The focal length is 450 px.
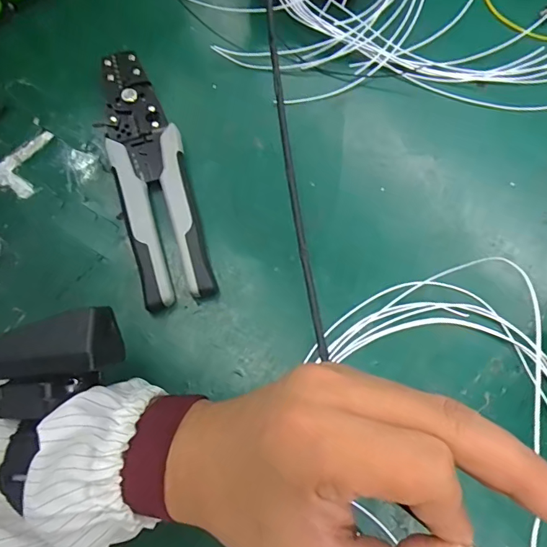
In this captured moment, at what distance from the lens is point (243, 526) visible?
0.168m

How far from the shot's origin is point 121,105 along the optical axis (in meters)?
0.333

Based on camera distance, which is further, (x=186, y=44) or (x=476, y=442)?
(x=186, y=44)

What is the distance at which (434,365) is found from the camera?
0.949 ft

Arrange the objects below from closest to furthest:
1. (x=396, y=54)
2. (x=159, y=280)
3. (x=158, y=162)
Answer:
(x=159, y=280) → (x=158, y=162) → (x=396, y=54)

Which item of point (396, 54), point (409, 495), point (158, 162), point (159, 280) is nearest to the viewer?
point (409, 495)

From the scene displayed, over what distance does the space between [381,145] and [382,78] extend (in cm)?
5.7

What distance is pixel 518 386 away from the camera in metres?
0.284

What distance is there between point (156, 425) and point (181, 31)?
0.315m

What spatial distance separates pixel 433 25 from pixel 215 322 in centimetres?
29.4

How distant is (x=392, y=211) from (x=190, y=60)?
0.656ft

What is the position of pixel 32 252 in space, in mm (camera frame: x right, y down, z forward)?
(-161, -14, 300)

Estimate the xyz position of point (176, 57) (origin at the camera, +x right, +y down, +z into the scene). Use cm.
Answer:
(-7.7, -17.1, 35.7)

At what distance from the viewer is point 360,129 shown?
0.338 meters

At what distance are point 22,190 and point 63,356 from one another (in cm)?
17.3

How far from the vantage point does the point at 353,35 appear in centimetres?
35.0

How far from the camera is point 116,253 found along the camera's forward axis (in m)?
0.310

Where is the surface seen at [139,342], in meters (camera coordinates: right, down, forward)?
(-0.085, 0.044, 0.286)

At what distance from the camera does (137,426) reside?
203 mm

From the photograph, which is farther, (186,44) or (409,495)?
(186,44)

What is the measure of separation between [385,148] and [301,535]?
10.57 inches

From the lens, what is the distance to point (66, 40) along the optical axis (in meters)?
0.401

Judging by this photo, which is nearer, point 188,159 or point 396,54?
point 188,159
